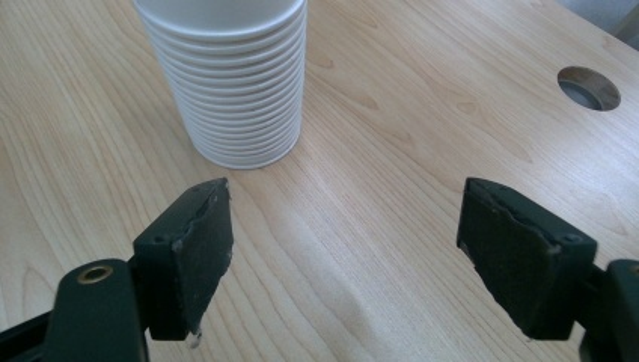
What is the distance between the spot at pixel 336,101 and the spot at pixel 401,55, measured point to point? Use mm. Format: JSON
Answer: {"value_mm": 77}
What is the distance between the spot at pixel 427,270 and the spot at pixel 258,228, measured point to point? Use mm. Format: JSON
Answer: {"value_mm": 96}
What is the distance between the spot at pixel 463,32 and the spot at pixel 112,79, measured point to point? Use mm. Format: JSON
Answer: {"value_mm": 286}
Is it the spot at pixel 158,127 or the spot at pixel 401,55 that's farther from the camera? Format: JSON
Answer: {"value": "spot at pixel 401,55"}
